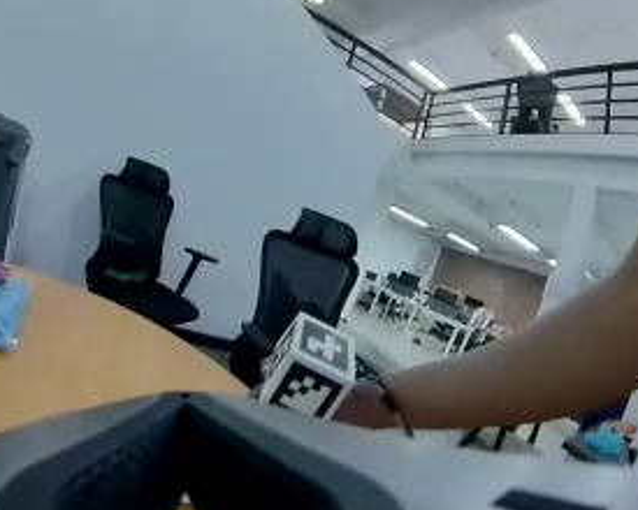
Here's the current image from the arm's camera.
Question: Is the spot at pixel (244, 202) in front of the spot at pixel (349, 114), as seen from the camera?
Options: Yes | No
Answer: Yes

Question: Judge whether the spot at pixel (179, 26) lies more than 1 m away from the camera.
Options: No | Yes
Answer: Yes

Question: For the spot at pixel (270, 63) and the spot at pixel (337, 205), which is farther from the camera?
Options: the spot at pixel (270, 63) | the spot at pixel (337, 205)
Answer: the spot at pixel (337, 205)

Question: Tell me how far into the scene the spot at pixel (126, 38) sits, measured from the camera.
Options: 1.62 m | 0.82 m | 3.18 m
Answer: 1.62 m

